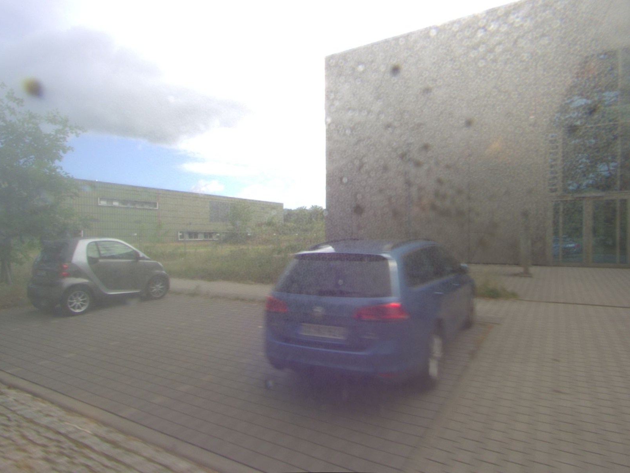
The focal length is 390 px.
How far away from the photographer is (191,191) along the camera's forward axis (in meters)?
79.2

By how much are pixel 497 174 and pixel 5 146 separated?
1620cm

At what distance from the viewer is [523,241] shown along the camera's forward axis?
14.1 metres

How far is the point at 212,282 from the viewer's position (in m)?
12.3

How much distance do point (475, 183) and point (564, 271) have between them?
4812mm

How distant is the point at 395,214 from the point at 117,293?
479 inches

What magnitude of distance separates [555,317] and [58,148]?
13020 millimetres

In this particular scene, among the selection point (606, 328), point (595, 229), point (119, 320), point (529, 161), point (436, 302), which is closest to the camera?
point (436, 302)

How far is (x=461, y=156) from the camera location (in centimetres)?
1604

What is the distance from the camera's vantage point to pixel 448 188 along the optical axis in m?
16.3

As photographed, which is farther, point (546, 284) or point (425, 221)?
point (425, 221)

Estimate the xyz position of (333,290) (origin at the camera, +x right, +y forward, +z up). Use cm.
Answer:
(17, 345, -47)

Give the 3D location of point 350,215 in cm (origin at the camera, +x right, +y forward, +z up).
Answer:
(174, 1889, 100)

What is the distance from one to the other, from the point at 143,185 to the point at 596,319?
73673 millimetres

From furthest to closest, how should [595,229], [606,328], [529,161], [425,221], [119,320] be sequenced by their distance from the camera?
[425,221], [529,161], [595,229], [119,320], [606,328]

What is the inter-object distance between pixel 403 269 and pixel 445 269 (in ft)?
4.64

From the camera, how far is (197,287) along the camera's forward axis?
1046 centimetres

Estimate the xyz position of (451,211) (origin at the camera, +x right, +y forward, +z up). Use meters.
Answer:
(5.81, 16.27, 1.01)

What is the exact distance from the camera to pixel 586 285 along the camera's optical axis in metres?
9.88

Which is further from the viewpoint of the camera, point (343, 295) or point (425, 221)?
point (425, 221)

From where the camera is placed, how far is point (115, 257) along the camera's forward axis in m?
9.66

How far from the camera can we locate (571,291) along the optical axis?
360 inches

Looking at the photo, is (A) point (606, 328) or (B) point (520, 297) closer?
(A) point (606, 328)
